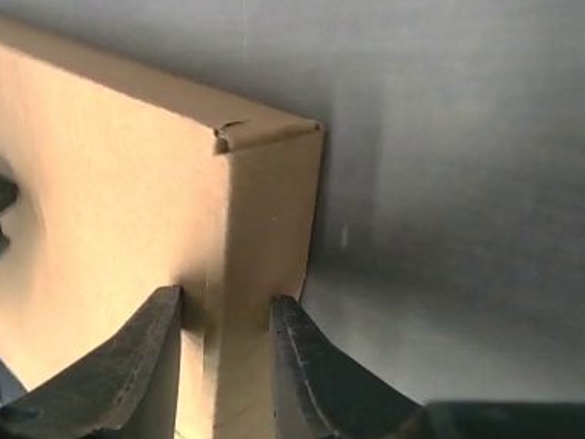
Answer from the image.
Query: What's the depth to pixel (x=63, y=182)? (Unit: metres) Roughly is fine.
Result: 0.17 m
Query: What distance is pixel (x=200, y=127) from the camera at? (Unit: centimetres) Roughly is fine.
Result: 12 cm
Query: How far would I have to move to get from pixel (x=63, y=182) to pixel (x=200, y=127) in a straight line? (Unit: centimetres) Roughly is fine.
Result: 7 cm
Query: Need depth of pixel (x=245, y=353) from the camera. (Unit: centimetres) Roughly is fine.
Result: 14 cm
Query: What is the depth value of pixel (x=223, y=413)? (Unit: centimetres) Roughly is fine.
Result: 15 cm
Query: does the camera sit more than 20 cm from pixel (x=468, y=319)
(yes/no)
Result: no
